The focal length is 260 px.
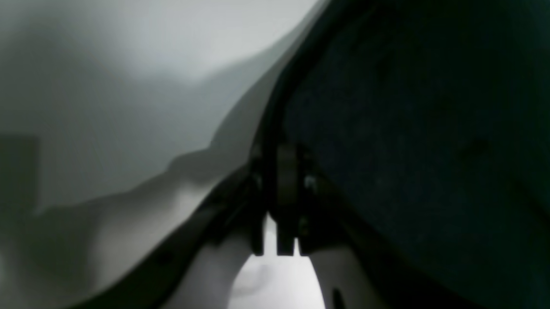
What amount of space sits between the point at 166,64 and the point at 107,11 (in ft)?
0.099

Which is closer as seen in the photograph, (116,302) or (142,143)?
(116,302)

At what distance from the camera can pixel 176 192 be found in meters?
0.123

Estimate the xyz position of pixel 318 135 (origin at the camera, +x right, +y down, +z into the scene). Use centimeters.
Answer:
(2.3, -1.0, 13.6)

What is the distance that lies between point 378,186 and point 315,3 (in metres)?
0.106

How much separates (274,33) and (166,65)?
0.056 metres

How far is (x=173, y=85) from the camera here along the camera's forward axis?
122mm

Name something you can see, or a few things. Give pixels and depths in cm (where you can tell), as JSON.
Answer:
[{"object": "T-shirt", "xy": [427, 146]}, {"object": "pale table", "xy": [108, 73], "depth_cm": 11.4}]

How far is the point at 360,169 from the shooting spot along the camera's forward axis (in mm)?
143

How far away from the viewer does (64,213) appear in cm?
11.0

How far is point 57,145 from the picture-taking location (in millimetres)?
109

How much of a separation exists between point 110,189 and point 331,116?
0.362 feet

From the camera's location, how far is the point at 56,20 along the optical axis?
0.106 m

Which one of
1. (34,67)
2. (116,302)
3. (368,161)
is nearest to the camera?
(116,302)

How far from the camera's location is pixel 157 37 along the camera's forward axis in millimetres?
119

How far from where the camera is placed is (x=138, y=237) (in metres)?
0.118

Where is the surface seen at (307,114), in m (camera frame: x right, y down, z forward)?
(0.017, -0.020, 0.134)

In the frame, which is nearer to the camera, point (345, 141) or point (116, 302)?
point (116, 302)
